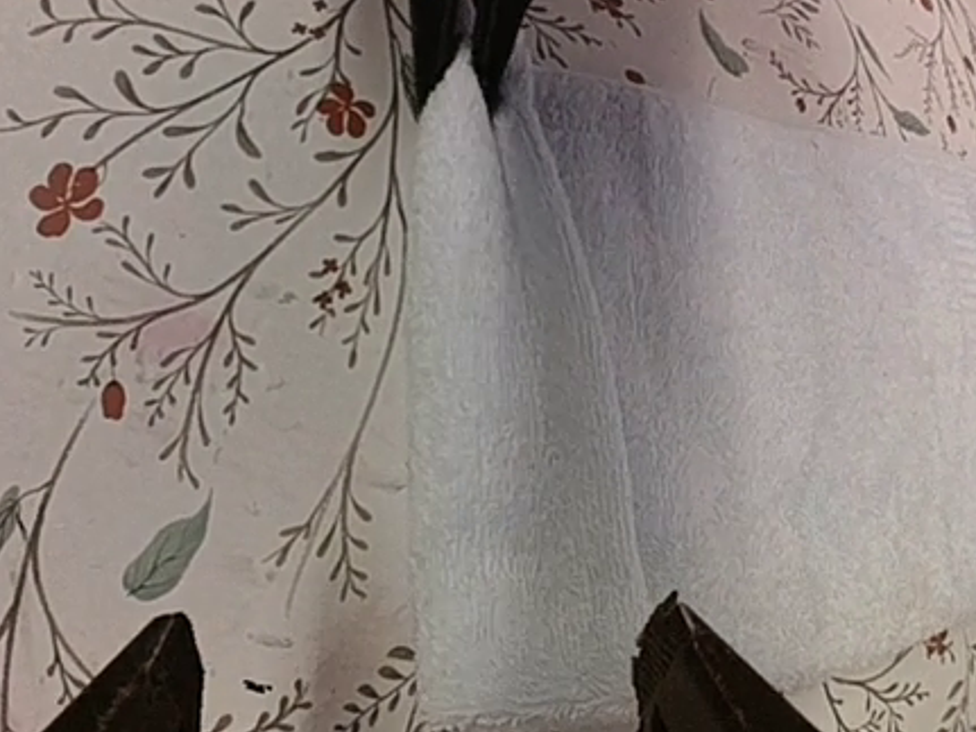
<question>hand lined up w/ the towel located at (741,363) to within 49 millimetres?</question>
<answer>Nope.</answer>
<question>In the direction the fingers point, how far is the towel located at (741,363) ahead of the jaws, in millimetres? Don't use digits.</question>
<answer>One hundred eleven millimetres.</answer>
